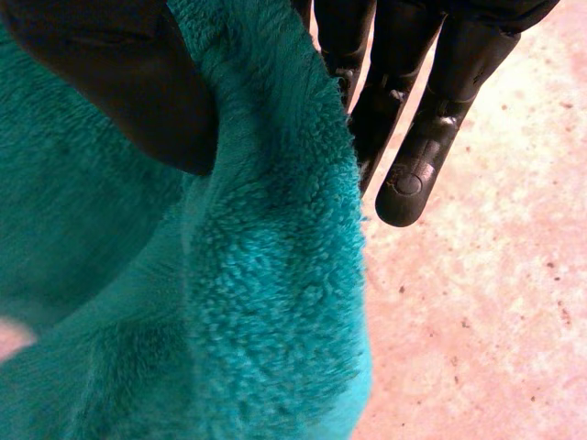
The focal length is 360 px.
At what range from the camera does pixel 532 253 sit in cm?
57.0

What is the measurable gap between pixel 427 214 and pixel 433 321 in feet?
0.523

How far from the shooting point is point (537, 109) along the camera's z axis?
639mm

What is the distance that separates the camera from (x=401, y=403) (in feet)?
1.602

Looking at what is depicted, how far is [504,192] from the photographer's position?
590 millimetres

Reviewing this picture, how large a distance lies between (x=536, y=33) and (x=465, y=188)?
37.0 cm

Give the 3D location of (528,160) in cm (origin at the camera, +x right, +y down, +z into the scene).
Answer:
(40.7, -9.6, 61.1)

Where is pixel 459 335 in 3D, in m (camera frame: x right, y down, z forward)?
(0.246, 0.173, 0.522)

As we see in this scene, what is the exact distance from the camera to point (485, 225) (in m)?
0.571

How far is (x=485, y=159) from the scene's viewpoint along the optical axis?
601mm

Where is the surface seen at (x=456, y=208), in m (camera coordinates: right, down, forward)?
(0.263, -0.013, 0.571)

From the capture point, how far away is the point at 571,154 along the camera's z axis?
62.6 cm

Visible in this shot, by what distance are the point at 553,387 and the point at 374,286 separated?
303 millimetres

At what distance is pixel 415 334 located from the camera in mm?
514

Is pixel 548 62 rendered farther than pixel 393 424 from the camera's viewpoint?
Yes

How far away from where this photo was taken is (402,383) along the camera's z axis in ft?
1.624

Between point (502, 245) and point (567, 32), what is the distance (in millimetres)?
465

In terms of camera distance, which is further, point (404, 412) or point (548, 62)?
point (548, 62)

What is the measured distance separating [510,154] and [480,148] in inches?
2.17

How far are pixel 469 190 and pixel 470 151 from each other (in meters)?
0.069
